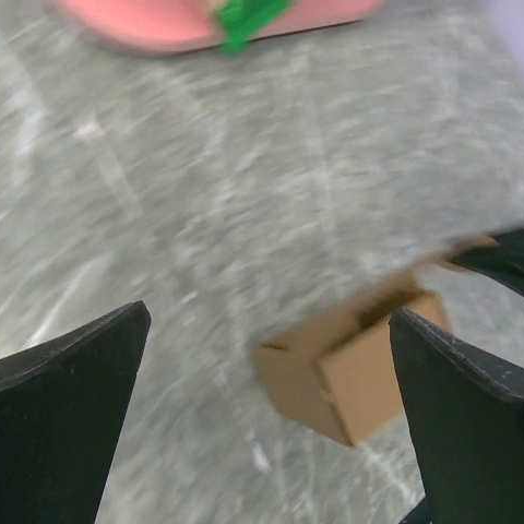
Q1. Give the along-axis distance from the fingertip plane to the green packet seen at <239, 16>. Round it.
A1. Approximately 13 inches

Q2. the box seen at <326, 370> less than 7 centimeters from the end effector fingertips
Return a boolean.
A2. False

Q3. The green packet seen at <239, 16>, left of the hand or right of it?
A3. Left

